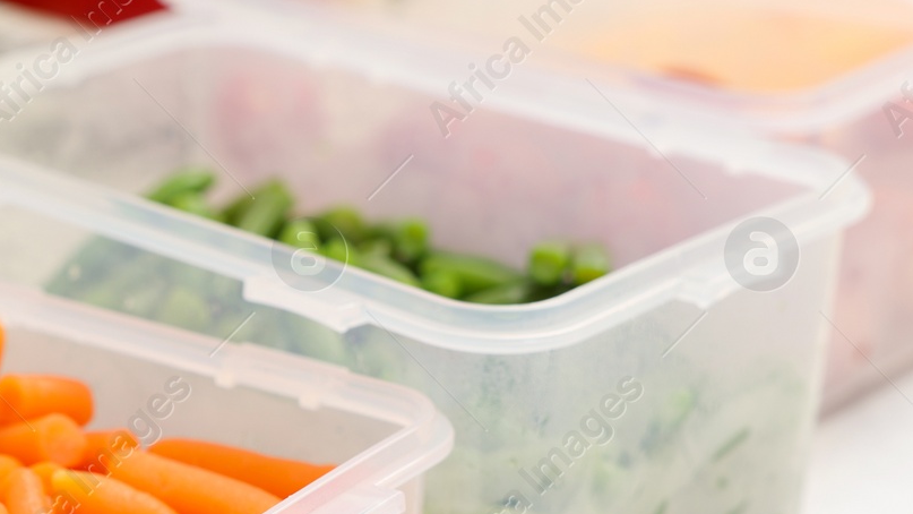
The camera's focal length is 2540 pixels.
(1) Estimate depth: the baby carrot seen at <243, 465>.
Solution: 17.2in
